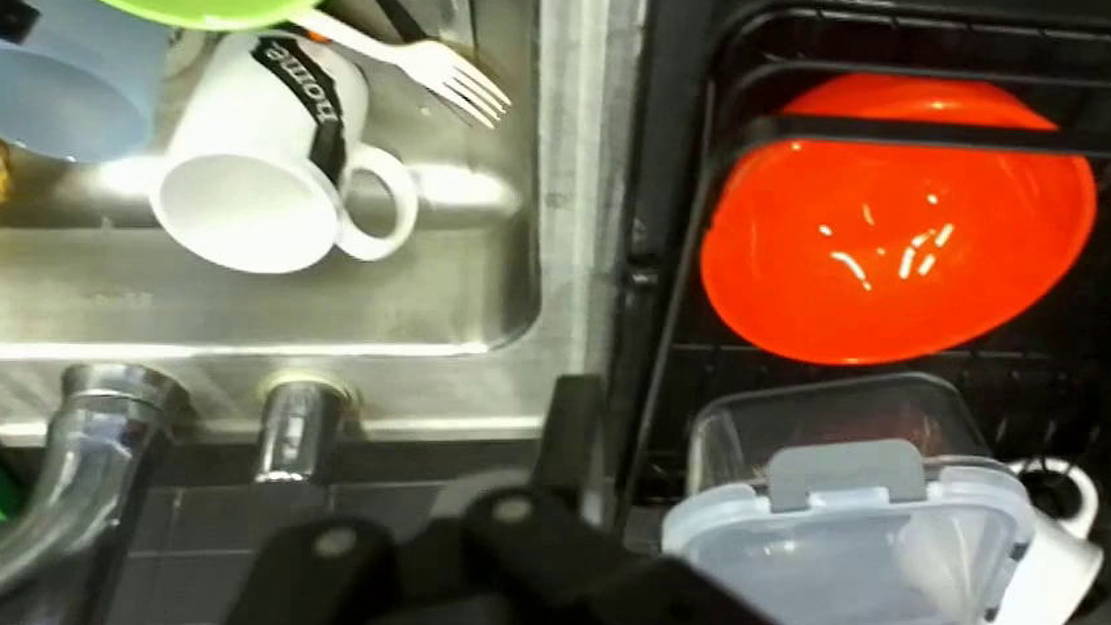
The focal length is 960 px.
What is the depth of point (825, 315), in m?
0.387
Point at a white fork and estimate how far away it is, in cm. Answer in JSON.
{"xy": [423, 58], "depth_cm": 52.3}
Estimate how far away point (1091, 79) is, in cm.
34.9
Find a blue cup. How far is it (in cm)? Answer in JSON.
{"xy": [55, 91], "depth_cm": 46.2}
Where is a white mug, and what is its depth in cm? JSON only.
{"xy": [265, 159], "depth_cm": 45.0}
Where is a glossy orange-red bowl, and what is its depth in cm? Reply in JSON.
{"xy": [884, 248], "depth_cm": 38.4}
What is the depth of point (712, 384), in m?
0.455
